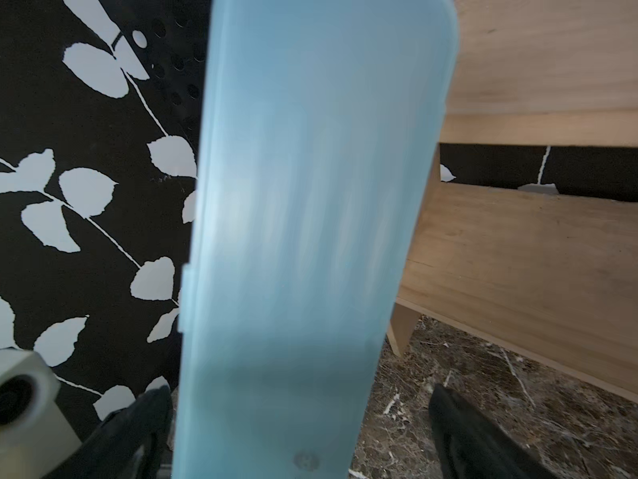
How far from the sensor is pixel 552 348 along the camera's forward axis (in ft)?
0.863

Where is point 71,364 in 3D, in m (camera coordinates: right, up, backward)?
(-0.472, -0.221, -0.464)

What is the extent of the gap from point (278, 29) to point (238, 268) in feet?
0.189

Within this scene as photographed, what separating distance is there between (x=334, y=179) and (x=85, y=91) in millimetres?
537

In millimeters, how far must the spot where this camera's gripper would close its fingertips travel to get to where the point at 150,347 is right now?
632

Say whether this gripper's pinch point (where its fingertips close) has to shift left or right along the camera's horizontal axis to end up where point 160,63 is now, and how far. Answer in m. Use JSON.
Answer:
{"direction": "left", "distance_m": 0.250}

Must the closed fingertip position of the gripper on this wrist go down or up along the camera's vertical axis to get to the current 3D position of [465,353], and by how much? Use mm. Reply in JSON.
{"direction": "down", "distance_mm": 127}

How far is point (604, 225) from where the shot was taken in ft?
1.054

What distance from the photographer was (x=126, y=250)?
494 millimetres

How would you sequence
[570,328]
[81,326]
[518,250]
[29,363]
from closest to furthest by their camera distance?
[29,363], [570,328], [518,250], [81,326]

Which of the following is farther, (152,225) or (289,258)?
(152,225)

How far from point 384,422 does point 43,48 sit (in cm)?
73.5

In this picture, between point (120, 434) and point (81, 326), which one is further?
point (81, 326)

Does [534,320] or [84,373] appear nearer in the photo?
[534,320]

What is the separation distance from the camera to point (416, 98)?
0.243 ft

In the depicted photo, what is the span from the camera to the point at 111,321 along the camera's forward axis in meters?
0.500

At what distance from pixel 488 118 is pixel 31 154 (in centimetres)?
56.7

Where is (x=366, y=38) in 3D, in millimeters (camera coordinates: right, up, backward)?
(11, 46, -69)

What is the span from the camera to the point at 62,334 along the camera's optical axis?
0.444m

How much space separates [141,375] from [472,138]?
724 mm

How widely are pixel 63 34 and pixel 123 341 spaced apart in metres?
0.507

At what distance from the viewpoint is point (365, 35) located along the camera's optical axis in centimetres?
6.9

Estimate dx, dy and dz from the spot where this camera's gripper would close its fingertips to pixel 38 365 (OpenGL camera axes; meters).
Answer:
(-0.123, -0.001, -0.019)

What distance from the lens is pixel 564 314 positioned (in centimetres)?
27.8

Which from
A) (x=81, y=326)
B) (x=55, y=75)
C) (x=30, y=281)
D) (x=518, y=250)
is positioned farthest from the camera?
(x=81, y=326)

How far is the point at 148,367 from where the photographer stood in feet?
1.897

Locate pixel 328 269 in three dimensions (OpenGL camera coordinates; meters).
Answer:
(0.002, -0.008, -0.080)
